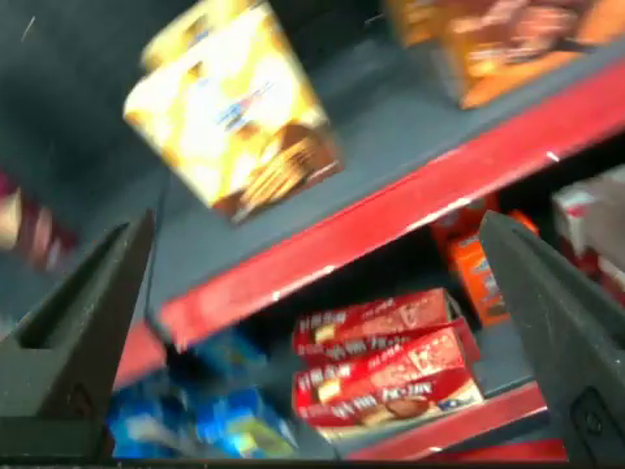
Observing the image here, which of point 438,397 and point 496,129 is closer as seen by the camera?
point 496,129

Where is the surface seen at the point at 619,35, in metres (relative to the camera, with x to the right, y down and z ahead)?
(0.221, -0.143, 0.315)

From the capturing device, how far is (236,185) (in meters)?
0.361

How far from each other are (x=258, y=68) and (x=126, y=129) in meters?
0.342

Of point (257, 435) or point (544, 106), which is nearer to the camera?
point (544, 106)

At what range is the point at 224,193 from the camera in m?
0.364

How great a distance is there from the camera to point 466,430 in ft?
2.004

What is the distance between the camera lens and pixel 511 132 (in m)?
0.317

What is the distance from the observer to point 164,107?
30.8cm

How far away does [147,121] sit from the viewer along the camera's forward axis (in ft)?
1.024

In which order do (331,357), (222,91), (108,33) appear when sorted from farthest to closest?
(331,357)
(108,33)
(222,91)

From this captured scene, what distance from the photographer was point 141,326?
379mm

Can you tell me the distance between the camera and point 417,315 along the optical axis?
60.1 centimetres

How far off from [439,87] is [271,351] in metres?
0.592

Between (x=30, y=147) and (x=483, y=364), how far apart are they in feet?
2.296

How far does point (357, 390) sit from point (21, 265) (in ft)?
1.703

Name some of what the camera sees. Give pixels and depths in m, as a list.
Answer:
- red edge strip (462, 170): 0.329 m

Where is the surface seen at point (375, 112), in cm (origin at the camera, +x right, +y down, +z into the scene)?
(5.9, -11.5, 40.2)
